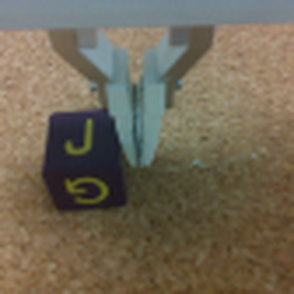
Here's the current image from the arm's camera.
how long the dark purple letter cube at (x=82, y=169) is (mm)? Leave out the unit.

47

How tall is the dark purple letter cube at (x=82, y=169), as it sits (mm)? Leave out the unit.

35

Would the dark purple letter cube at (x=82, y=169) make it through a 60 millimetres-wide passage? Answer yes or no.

yes

